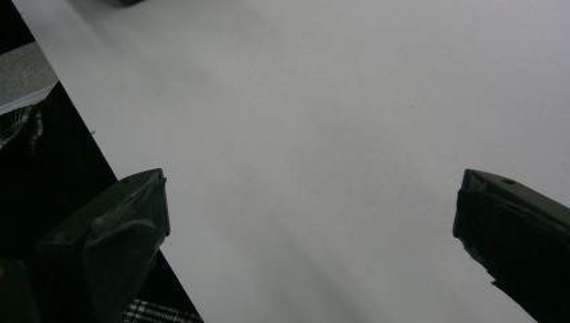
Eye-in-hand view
[request] How far into the scene is the spot at (295,106), counting from the camera? Report lengths in inches.
[reply] 9.2 inches
[request] Give me the depth of the spot at (295,277). Report lengths in inches.
[reply] 6.5 inches
[request] whether the spot at (300,186) is farther from the viewer than the spot at (26,119)
True or false?
[reply] false
[request] Can you tell how far the spot at (54,178) is from the camera? Report lengths in inches.
[reply] 10.6 inches
[request] So how far away from us is the spot at (495,221) in this picture? Report lengths in inches.
[reply] 2.9 inches
[request] If I drew a straight line from the spot at (295,106) to the spot at (54,178), how long would it be? Report lengths in inches.
[reply] 9.2 inches
[request] Are the camera and the spot at (217,27) separated by more than 8.6 inches? True or false?
[reply] true
[request] need distance the spot at (26,119) to the spot at (295,277)
Report lengths in inches.
[reply] 11.6 inches
